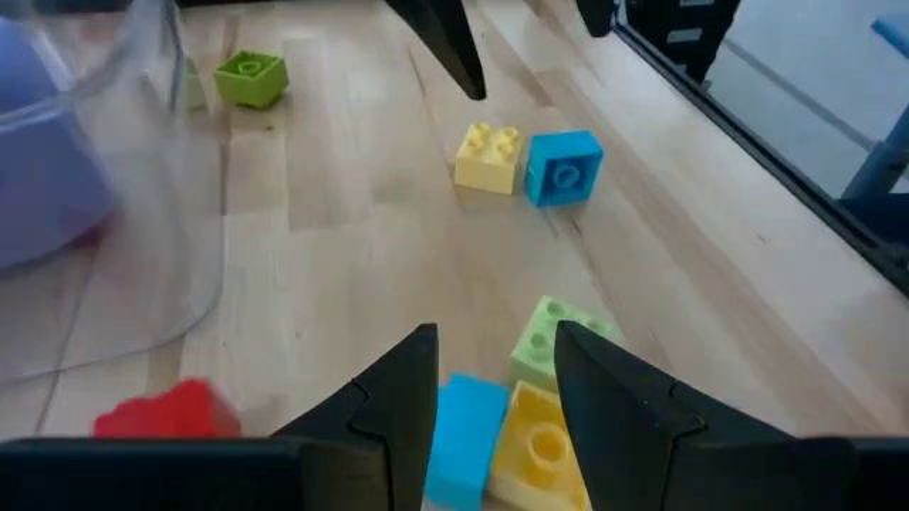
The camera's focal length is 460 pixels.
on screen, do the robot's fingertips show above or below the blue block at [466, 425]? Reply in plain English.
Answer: In the shot, the robot's fingertips are above the blue block at [466, 425].
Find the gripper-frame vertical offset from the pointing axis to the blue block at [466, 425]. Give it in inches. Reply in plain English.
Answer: In the gripper's frame, the vertical correction needed to align with the blue block at [466, 425] is 1.4 inches down.
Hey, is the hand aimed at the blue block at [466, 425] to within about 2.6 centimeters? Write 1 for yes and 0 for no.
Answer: 0
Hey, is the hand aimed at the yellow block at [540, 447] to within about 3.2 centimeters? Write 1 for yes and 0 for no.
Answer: 0
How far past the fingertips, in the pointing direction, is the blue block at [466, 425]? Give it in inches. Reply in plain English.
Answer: The fingertips would come level with the blue block at [466, 425] after a forward move of 0.6 inches.
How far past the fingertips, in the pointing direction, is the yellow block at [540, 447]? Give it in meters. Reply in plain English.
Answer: Ignoring sideways offset, the yellow block at [540, 447] is ahead of the fingertips along the gripper's axis by 0.018 meters.
